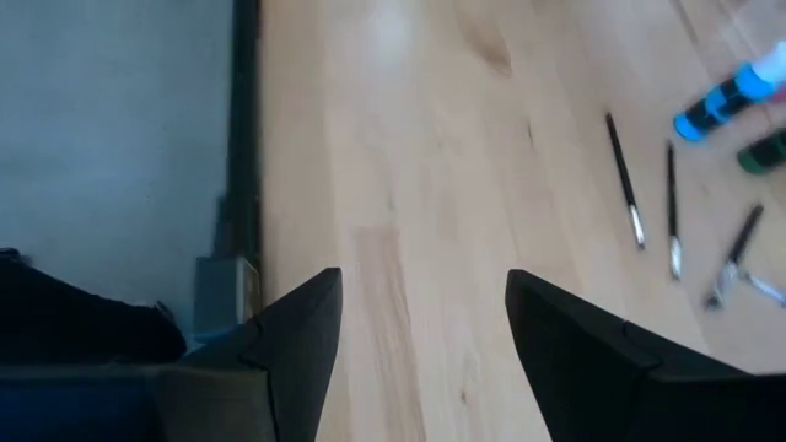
what sideways move puts the gripper in line with the white cap at (768, 66)? A rough figure will do. Write numbers in words. Right by two hundred ninety-one millimetres.
How far past the fingertips, in the pointing direction, is the white cap at (768, 66)? A rough figure will do. Write numbers in words. Two hundred forty-six millimetres.
Report the white cap at (768, 66)'s offset above or below the gripper's aim line in the gripper's own frame. A rough figure will do. Write numbers in words. Up by fifty-eight millimetres.
